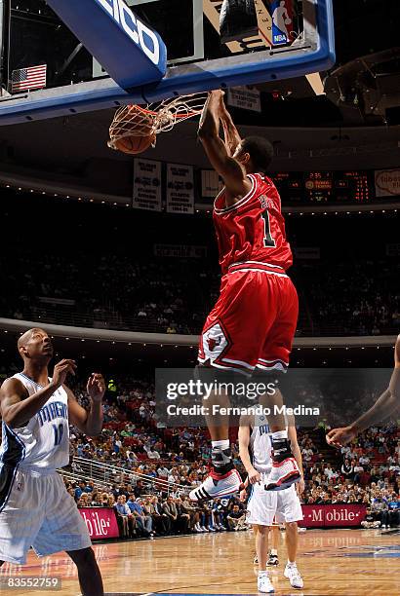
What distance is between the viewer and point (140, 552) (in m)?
13.3

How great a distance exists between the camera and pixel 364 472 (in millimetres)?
23406

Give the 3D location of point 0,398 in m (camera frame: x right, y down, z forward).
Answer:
(-1.39, 0.70, 5.38)

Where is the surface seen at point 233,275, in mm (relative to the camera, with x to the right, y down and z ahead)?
(199, -136, 4578)

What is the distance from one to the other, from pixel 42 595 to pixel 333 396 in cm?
2108

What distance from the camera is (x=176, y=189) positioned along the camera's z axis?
2731cm

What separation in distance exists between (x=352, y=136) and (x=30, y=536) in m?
24.1

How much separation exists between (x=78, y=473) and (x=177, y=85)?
1596 cm

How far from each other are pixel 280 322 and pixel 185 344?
2191 centimetres

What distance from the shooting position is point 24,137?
26.1 metres

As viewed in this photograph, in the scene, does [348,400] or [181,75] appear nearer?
[181,75]

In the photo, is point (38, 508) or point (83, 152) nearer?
point (38, 508)

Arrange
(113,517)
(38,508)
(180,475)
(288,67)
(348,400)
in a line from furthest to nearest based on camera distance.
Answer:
(348,400), (180,475), (113,517), (38,508), (288,67)

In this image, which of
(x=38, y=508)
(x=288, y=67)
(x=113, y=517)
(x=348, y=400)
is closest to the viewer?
(x=288, y=67)

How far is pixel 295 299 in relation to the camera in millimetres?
4691

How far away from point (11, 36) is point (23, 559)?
11.5 ft

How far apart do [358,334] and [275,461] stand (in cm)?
2343

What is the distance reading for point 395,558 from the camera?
37.4ft

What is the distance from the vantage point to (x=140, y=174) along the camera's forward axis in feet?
89.3

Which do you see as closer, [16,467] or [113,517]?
[16,467]

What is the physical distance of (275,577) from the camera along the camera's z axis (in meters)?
9.22

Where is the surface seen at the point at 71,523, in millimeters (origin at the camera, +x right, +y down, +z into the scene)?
(-878, 1546, 5297)

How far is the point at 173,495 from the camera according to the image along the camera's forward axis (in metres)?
18.9
